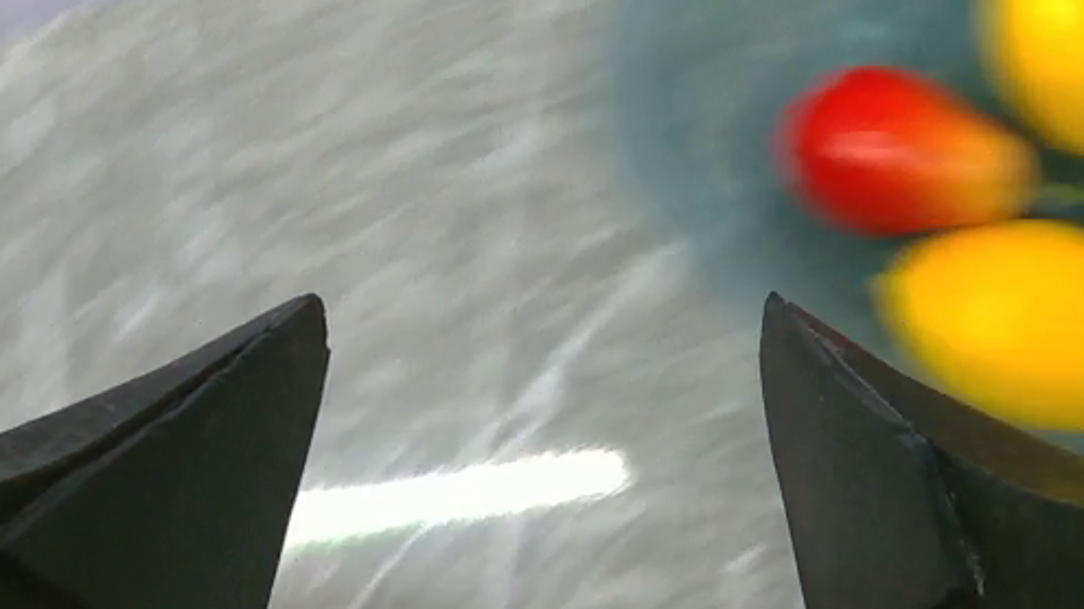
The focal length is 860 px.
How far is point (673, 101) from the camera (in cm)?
39.9
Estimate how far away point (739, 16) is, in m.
0.403
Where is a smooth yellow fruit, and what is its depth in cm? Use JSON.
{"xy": [1036, 318], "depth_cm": 26.7}
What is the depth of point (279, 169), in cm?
45.0
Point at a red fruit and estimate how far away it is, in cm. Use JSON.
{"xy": [881, 147], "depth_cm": 30.3}
